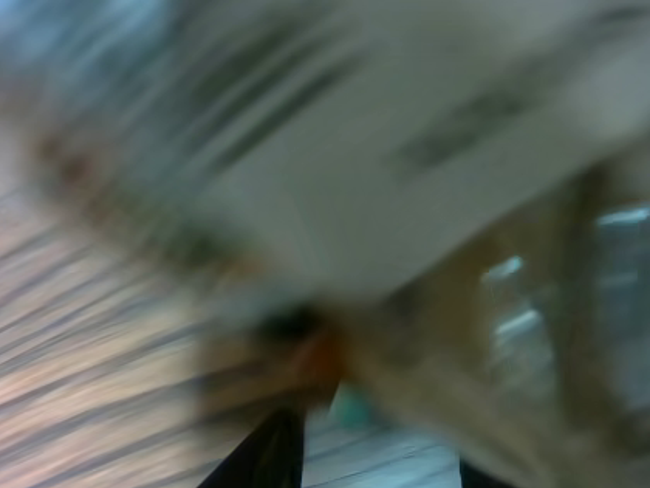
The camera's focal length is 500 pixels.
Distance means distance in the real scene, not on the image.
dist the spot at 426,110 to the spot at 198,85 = 3.8 cm.
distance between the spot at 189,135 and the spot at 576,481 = 9.5 cm.
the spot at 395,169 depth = 8.4 cm.
